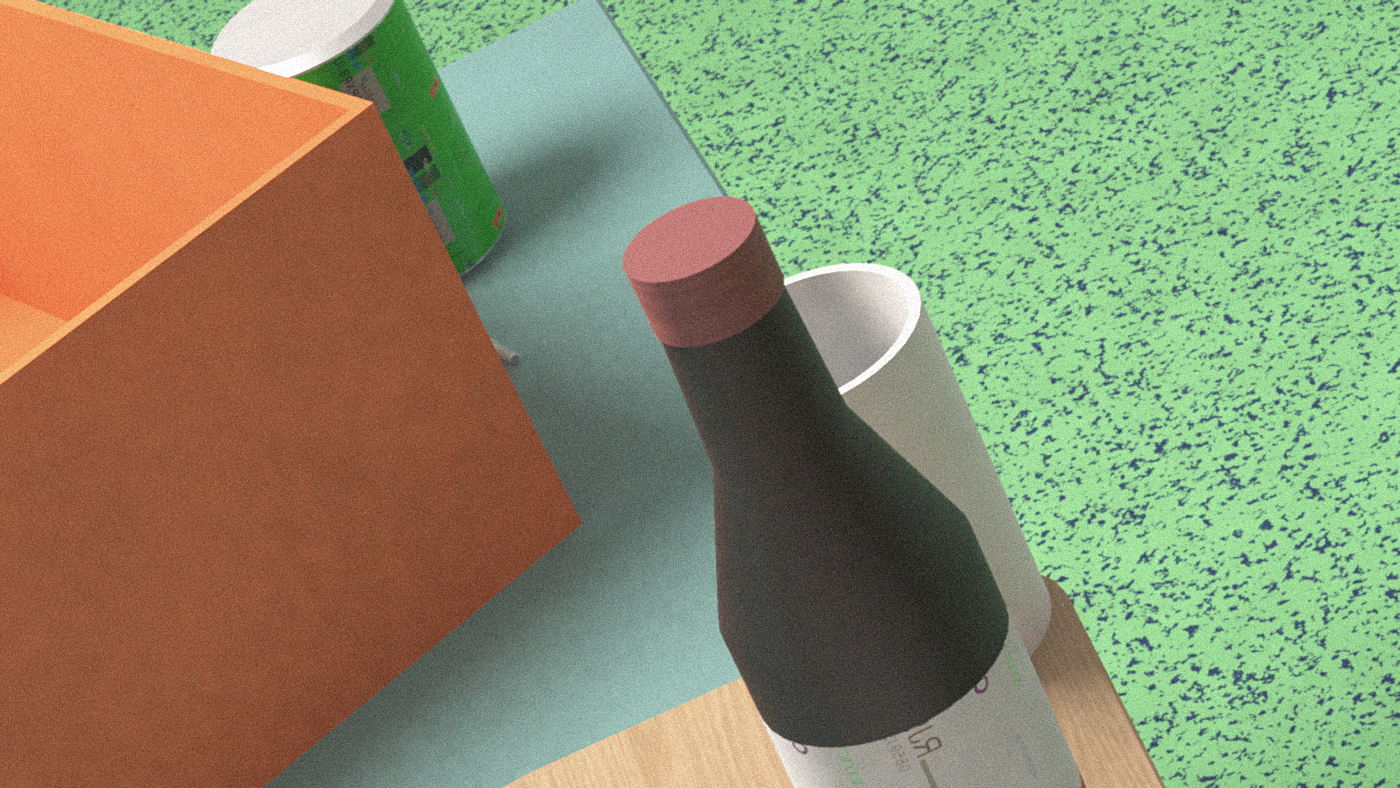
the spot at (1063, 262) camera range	2.68 metres
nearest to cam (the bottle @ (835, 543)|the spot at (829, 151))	the bottle @ (835, 543)
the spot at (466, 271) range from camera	1.61 metres
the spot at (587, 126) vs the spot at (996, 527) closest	the spot at (996, 527)
